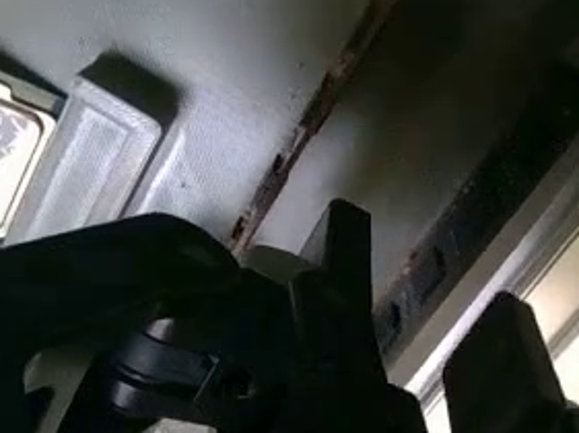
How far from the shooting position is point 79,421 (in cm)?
9.4

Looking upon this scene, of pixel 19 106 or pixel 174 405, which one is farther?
pixel 19 106

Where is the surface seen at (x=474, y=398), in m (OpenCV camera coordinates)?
(0.031, 0.030, 0.132)

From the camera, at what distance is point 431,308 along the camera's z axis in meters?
0.156

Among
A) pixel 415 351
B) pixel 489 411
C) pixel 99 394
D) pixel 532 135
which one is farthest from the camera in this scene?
pixel 415 351

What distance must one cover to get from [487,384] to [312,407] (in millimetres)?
51

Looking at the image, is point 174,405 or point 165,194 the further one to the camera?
point 165,194

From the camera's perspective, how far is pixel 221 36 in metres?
0.156

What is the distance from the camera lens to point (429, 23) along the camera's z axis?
15.2 centimetres

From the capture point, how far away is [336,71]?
15.6 cm

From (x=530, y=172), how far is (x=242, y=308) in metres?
0.064

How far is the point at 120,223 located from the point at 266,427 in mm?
33

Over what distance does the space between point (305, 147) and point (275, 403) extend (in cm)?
6.8

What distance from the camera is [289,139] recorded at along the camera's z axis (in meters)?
0.162

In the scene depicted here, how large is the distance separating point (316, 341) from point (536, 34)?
3.18 inches

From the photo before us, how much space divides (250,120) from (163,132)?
0.054 ft

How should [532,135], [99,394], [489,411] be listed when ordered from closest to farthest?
[99,394]
[489,411]
[532,135]

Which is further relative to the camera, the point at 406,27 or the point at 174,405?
the point at 406,27

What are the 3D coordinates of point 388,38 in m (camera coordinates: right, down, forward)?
(0.018, -0.033, 0.154)

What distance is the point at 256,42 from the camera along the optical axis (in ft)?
0.511

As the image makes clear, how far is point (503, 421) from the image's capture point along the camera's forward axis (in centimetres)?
12.0

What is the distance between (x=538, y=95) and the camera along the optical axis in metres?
0.151

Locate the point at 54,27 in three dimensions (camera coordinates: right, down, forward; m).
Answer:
(-0.043, -0.034, 0.160)
